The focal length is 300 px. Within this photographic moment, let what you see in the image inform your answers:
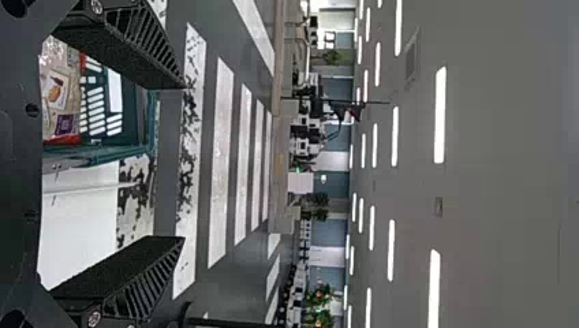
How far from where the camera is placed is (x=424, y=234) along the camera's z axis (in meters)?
4.37

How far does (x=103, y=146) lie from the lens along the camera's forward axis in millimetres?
389

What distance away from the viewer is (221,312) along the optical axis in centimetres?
359.5

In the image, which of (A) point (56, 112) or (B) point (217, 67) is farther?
(B) point (217, 67)

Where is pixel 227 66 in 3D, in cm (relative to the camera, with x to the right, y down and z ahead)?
(-72.8, -112.8, 345.9)

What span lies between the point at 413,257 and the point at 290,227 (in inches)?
111.24

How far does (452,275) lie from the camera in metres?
3.35

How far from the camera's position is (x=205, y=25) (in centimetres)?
277.2

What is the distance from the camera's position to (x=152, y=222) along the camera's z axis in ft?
6.67

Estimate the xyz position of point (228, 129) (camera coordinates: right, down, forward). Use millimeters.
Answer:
(-737, -405, 3588)

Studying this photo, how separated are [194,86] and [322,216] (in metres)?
13.41

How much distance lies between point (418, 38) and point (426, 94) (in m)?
1.22

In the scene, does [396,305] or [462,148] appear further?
[396,305]

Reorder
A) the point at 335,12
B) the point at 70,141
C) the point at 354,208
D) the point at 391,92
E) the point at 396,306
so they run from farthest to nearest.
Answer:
the point at 335,12
the point at 354,208
the point at 391,92
the point at 396,306
the point at 70,141

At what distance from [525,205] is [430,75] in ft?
8.94

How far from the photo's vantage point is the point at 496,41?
8.995 feet

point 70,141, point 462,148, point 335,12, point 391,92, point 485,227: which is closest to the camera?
point 70,141

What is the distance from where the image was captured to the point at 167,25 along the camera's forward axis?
6.946 feet

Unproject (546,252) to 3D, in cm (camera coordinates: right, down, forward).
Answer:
(176.1, 61.4, 200.9)

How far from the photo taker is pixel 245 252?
4.64 metres

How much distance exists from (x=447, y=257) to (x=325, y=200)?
1184.9 cm

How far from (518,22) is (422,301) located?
12.068 feet

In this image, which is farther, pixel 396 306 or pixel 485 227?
pixel 396 306
